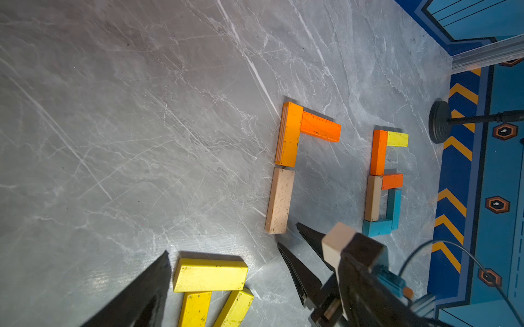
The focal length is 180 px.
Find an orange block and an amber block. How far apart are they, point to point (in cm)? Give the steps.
Orange block: at (320, 129), depth ~ 29.5 cm
Amber block: at (289, 134), depth ~ 26.6 cm
Difference across the image ~ 5.7 cm
Depth difference = 29.5 - 26.6 = 2.9 cm
Distance = sqrt(difference across the image**2 + depth difference**2) = sqrt(5.7**2 + 2.9**2) = 6.4 cm
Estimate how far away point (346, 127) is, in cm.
34.8
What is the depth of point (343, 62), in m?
0.333
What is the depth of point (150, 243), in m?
0.202
